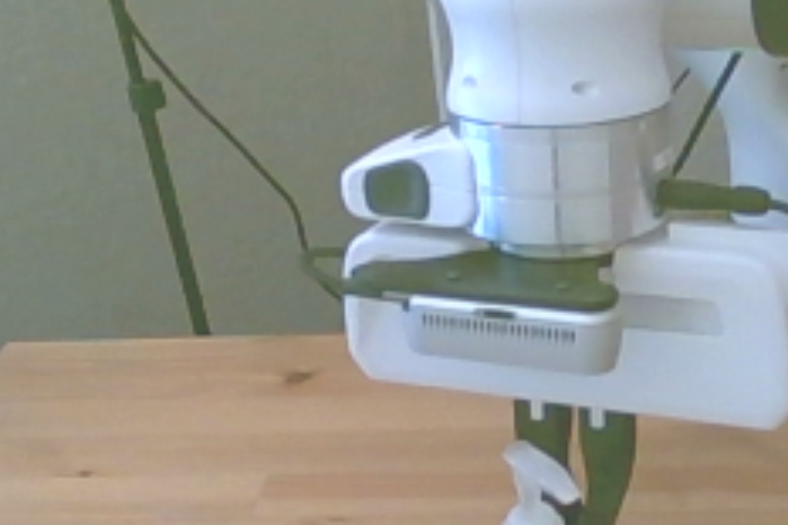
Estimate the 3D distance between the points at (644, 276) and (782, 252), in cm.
5.4
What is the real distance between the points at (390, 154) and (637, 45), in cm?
11.3
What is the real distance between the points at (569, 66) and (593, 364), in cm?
12.5
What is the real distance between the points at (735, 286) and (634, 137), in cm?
6.8
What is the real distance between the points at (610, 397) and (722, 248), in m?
0.083
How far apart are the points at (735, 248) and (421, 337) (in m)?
0.147
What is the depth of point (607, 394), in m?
0.550
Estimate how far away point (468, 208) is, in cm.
50.9
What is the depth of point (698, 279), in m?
0.512
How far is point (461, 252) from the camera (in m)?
0.535
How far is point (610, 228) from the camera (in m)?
0.503
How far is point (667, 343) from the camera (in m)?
0.529
